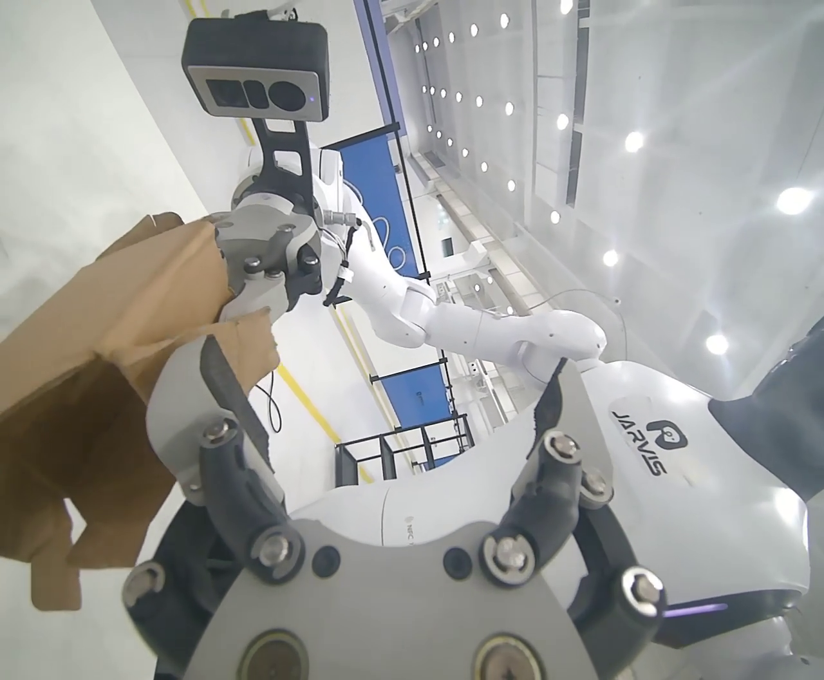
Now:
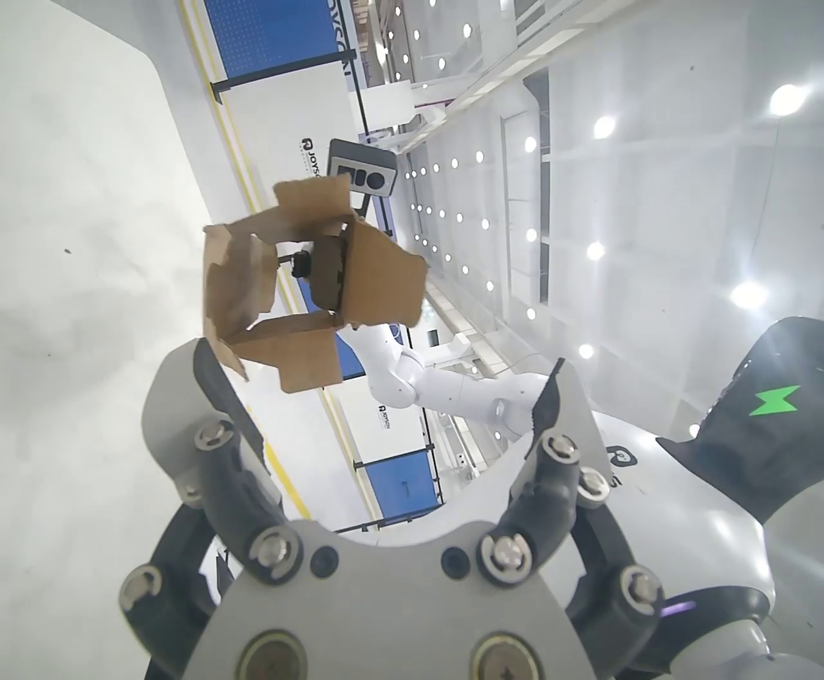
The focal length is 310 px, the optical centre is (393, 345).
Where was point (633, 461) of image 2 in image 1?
[683, 441]
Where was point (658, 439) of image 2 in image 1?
[709, 404]
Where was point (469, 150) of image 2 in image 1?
[492, 12]
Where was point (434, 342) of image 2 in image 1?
[448, 252]
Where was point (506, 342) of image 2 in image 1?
[526, 249]
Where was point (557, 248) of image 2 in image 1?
[591, 138]
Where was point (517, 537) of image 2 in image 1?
on the gripper
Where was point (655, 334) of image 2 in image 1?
[690, 241]
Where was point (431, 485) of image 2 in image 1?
[444, 393]
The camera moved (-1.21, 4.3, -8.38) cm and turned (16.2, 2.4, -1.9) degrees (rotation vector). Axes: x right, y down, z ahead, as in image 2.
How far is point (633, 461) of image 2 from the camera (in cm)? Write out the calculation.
Match in image 1: (683, 441)
Lens distortion: too large to triangulate
Depth ≈ 33.6 cm
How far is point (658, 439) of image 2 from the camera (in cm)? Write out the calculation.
Match in image 1: (709, 404)
Lens distortion: too large to triangulate
Depth ≈ 38.1 cm
